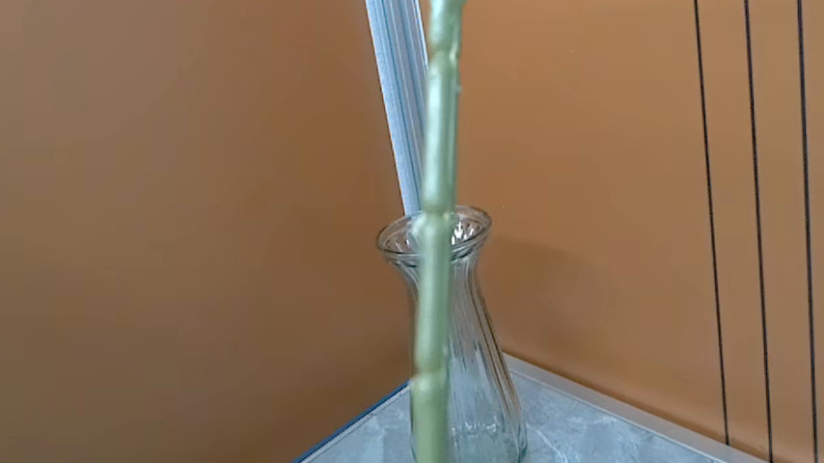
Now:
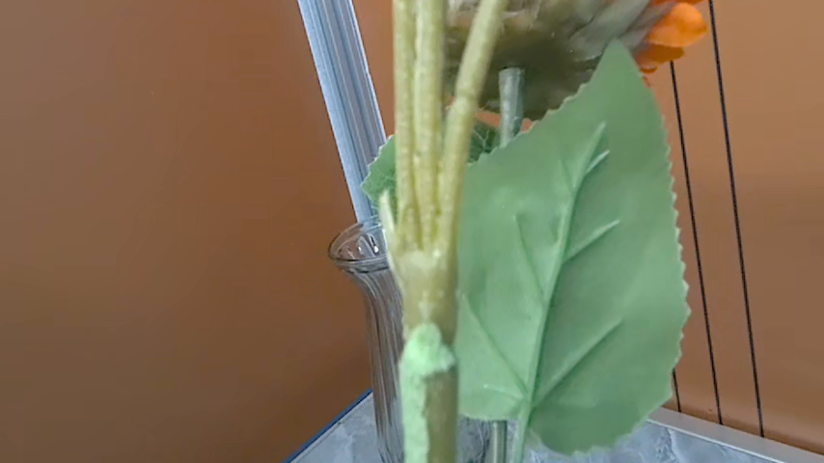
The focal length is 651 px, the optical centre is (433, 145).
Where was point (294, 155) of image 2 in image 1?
[348, 142]
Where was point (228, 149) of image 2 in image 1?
[283, 131]
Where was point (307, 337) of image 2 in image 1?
[346, 325]
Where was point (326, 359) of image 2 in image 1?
[364, 349]
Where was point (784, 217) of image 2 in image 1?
out of view
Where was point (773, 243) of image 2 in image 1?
out of view
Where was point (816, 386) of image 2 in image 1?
out of view
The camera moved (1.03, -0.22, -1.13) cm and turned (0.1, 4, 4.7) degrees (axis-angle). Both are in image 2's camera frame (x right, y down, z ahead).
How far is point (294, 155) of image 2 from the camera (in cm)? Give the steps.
Same point in image 1: (348, 142)
Lens distortion: small
Corrected for the turn = (348, 142) rotated by (-0.1, -4, -4.7) degrees = (301, 152)
Disparity in x = 301 − 294 = 7 px, too small to triangulate
Depth ≈ 73.2 cm
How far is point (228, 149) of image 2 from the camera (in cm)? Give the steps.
Same point in image 1: (283, 131)
Lens distortion: small
Corrected for the turn = (283, 131) rotated by (-0.1, -4, -4.7) degrees = (234, 146)
Disparity in x = 234 − 228 = 6 px, too small to triangulate
Depth ≈ 67.6 cm
